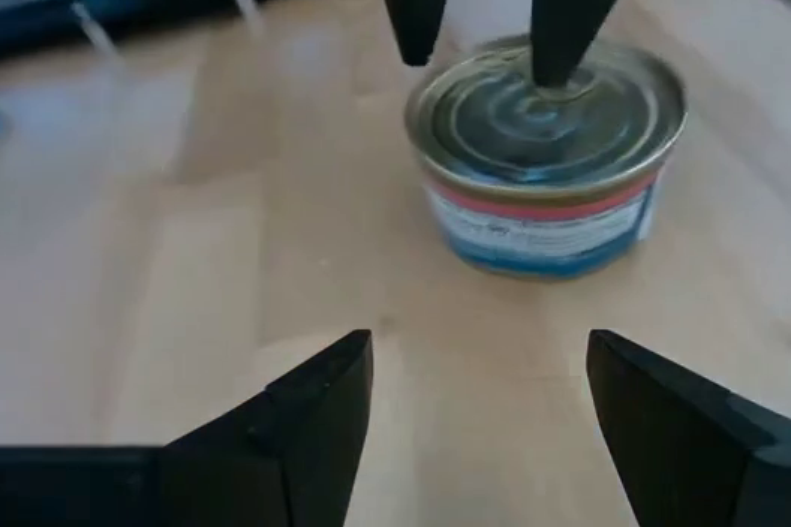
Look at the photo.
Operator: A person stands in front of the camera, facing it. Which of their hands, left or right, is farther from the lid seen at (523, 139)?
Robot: right
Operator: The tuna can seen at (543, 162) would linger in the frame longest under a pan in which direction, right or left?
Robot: right
